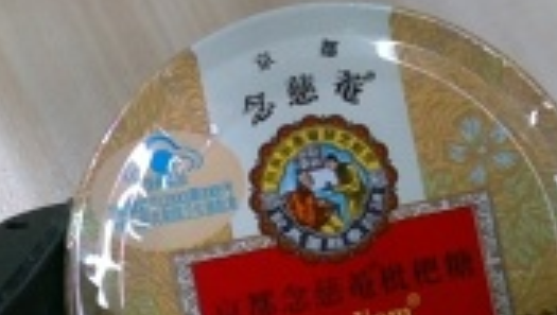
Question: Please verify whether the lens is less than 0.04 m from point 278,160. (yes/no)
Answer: No

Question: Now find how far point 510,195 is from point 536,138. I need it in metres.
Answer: Around 0.008 m.

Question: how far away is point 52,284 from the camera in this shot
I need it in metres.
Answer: The depth is 0.082 m.

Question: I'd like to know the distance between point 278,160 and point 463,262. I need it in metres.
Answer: 0.025 m or so.

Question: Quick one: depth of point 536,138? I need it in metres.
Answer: Maybe 0.083 m.

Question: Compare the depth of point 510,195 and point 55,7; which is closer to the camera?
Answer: That's point 510,195.

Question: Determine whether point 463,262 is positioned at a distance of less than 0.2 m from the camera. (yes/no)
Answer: Yes

